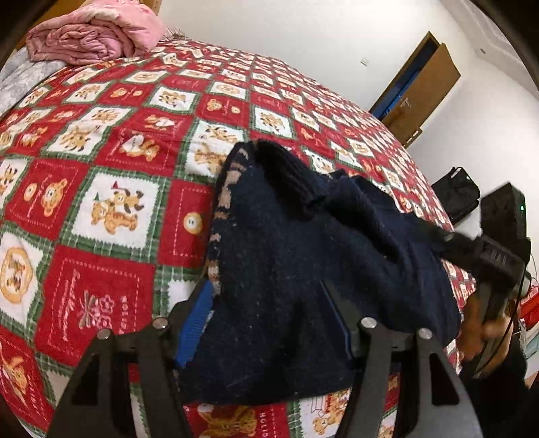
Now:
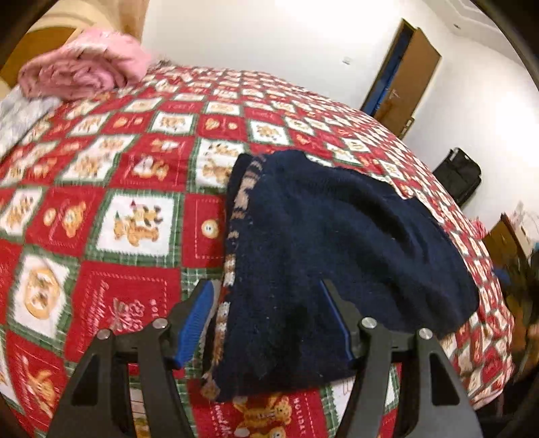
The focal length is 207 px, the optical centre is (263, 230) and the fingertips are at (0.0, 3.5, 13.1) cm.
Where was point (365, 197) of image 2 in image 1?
[361, 207]
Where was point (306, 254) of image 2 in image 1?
[294, 263]
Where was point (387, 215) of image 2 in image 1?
[382, 228]
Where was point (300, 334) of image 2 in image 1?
[282, 346]
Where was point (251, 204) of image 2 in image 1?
[235, 201]
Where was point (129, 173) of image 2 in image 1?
[116, 150]
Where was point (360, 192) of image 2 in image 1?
[356, 201]
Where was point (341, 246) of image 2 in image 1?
[331, 258]
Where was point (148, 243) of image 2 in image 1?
[124, 232]
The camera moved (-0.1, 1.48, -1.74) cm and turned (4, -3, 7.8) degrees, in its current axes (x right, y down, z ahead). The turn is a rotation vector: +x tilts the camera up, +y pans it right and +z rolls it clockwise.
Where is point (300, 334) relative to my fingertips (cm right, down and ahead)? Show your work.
Match in image 1: (282, 346)
Lens distortion: too large to triangulate
Estimated depth ≈ 12.6 cm
Right of the camera ≈ 2.5 cm
Down from the camera ≈ 7.1 cm
From the fingertips = (right, down, depth) − fingertips = (2.5, 7.1, 12.6) − (0.0, 3.5, 13.1) = (2.5, 3.6, -0.5) cm
Between the fingers? no
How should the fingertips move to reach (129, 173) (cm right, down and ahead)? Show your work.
Match in image 1: (116, 150)
Lens distortion: too large to triangulate
Estimated depth ≈ 20.8 cm
Right of the camera ≈ -16.4 cm
Down from the camera ≈ -7.0 cm
From the fingertips = (right, down, depth) − fingertips = (-16.4, -7.0, 20.8) − (0.0, 3.5, 13.1) = (-16.4, -10.5, 7.7) cm
Between the fingers? no
